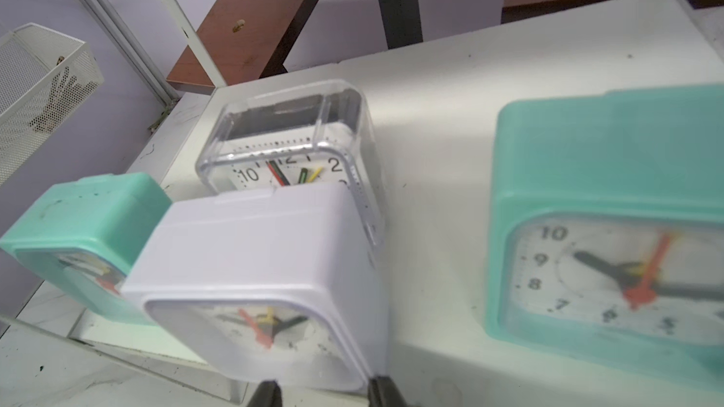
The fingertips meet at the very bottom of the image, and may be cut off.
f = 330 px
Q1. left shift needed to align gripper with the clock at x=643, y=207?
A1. no

